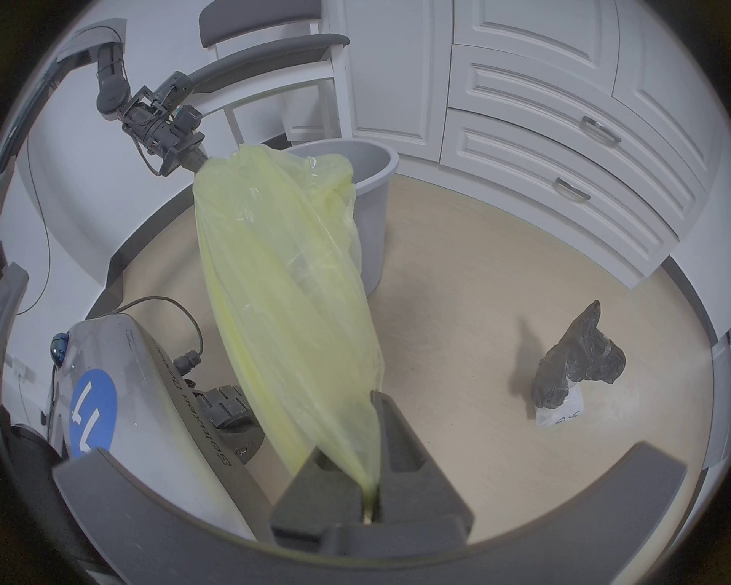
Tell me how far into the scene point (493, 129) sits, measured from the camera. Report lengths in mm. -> It's roughly 370 millimetres from the lens.
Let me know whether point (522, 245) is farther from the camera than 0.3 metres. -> yes
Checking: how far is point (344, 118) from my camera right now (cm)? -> It's about 34.4 centimetres away.
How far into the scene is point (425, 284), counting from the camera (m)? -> Roughly 0.395 metres from the viewpoint.
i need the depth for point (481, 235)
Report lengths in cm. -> 47.0 centimetres, roughly.
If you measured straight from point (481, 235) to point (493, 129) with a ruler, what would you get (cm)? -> Around 29.9 centimetres.
